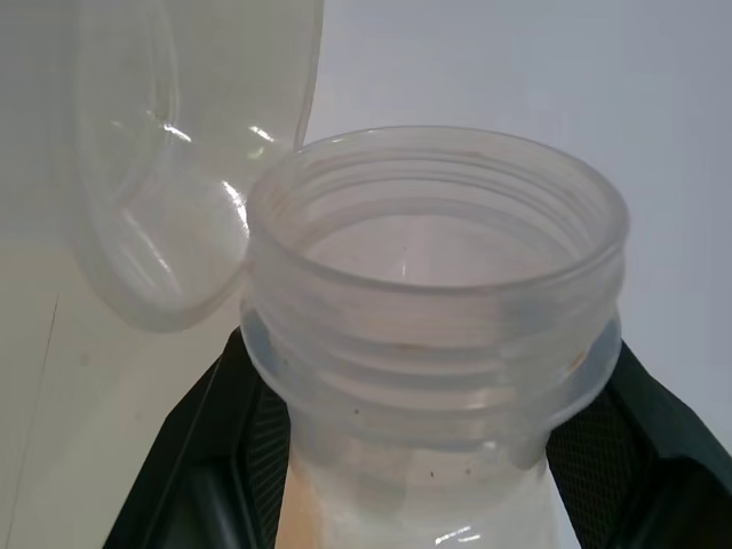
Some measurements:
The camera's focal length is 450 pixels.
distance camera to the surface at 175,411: 6.4 centimeters.
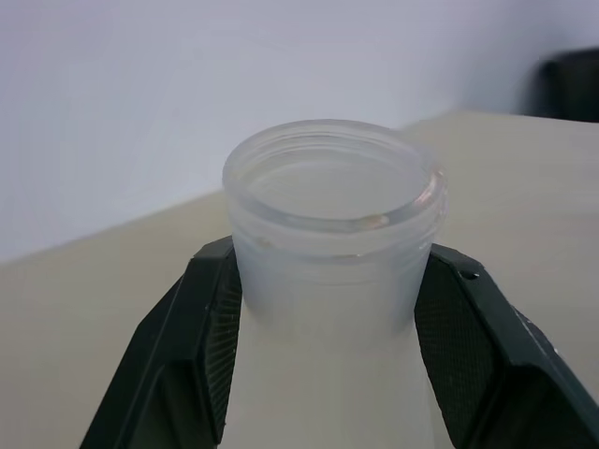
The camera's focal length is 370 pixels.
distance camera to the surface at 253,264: 7.7 centimeters.
